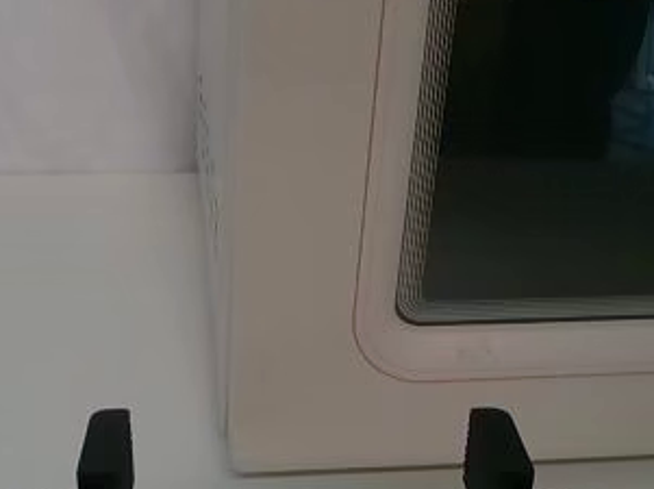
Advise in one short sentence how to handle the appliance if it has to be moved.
Support it from underneath on both sides and avoid pressing on the window.
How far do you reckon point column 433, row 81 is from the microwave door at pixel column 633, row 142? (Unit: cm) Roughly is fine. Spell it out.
seven centimetres
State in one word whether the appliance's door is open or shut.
Shut
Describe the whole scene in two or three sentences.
A white, microwave-like appliance with a dark window sits on a plain white surface, with a pale wall behind it on the left. Only its left side and lower left front corner are in view. Two black gripper fingers poke up from the bottom edge of the photo.
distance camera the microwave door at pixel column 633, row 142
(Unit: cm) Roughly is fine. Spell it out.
twenty-eight centimetres
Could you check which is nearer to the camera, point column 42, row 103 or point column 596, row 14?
point column 596, row 14
